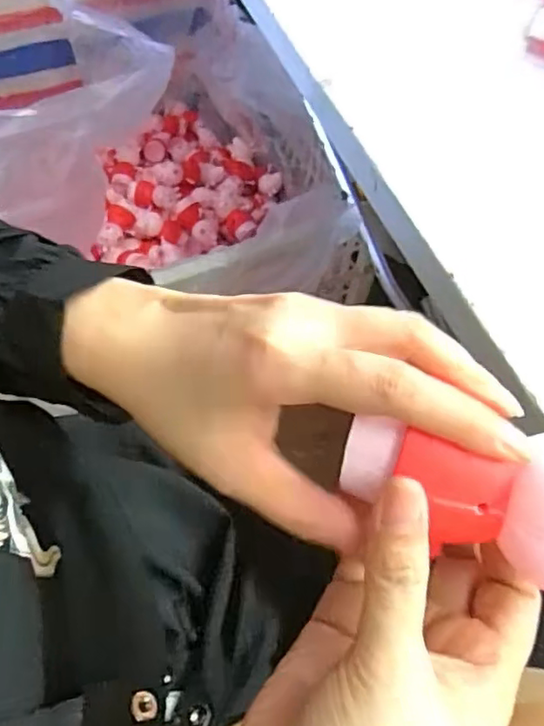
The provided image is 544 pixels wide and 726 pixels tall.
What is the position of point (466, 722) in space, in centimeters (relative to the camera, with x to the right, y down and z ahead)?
(5.6, 10.4, 20.4)

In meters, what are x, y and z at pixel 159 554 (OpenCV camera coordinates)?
(-0.071, 0.111, 0.383)

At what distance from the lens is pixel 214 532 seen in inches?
16.15

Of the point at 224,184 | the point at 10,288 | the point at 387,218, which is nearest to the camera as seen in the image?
the point at 10,288

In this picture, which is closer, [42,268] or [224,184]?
[42,268]

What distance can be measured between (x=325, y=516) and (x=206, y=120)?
50.58 inches

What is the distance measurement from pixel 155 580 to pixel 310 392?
221 mm

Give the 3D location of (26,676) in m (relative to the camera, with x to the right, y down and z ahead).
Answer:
(-0.092, 0.111, 0.235)

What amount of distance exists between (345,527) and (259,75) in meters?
1.020

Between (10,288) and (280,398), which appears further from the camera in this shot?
(10,288)

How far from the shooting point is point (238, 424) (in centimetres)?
21.9

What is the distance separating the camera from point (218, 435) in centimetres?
22.2

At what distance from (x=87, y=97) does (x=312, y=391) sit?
80.7 centimetres

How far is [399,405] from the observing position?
0.195 m

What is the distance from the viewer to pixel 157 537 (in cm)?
38.7

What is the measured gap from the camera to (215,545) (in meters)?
0.406

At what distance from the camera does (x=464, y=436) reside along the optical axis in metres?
0.197

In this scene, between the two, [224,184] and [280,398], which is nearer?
[280,398]

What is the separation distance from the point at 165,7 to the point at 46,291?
1.200m

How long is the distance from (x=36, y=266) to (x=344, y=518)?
187 mm

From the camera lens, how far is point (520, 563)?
0.683 ft

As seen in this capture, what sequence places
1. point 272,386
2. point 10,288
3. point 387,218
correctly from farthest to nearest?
point 387,218 → point 10,288 → point 272,386

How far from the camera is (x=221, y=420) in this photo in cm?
22.1
